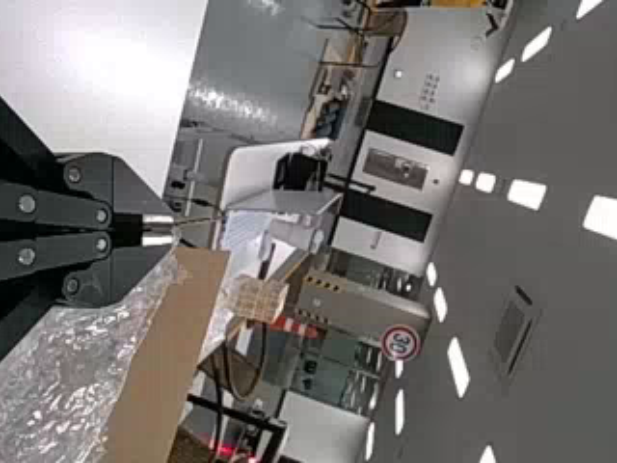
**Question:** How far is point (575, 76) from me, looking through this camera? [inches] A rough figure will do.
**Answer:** 183 in.

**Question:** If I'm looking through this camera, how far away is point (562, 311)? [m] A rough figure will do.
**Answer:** 3.23 m.

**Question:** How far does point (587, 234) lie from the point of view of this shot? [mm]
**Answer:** 3237 mm.

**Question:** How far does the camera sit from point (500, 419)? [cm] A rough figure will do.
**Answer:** 374 cm.

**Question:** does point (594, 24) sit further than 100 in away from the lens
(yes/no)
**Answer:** Yes.

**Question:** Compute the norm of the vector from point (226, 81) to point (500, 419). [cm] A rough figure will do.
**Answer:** 369 cm.

